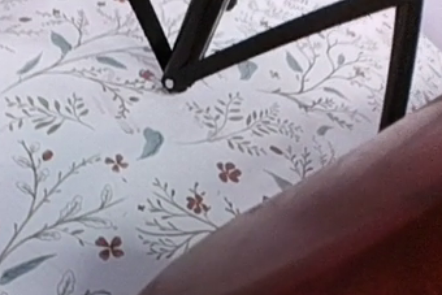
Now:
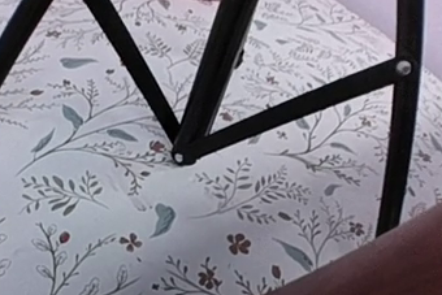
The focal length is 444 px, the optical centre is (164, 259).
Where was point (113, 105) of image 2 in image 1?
[103, 35]
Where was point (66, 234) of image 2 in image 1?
[50, 152]
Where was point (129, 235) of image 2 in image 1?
[115, 156]
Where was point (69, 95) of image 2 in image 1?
[58, 23]
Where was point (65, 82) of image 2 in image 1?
[55, 11]
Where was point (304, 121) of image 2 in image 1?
[298, 64]
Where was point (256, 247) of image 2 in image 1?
[247, 177]
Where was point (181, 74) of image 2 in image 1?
[174, 11]
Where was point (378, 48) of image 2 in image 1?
hidden
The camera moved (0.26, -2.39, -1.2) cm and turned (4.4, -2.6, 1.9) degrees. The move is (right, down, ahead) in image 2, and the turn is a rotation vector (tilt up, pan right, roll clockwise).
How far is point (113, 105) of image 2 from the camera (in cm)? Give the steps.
Match in image 1: (103, 35)
Lens distortion: too large to triangulate
Depth ≈ 32.5 cm
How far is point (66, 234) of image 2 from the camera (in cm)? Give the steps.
Match in image 1: (50, 152)
Lens distortion: too large to triangulate
Depth ≈ 25.1 cm
